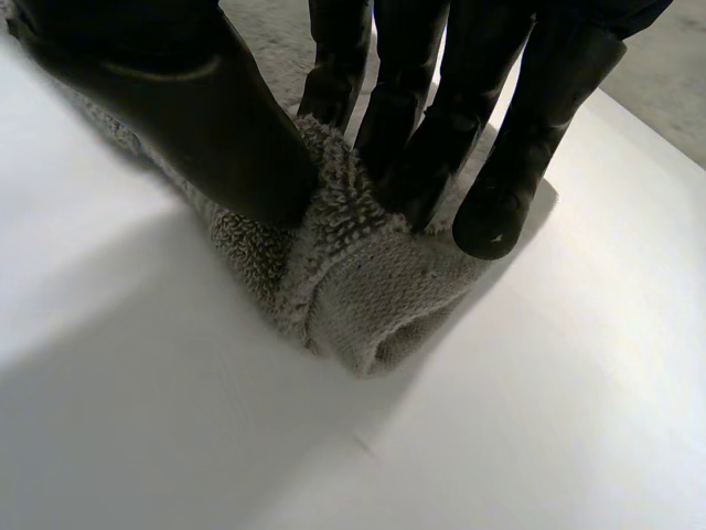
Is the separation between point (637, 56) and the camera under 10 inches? No.
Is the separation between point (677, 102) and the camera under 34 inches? Yes.
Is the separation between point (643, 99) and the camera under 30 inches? Yes.
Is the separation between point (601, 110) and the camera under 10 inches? No.
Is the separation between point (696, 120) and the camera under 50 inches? Yes.
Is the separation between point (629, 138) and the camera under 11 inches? No.
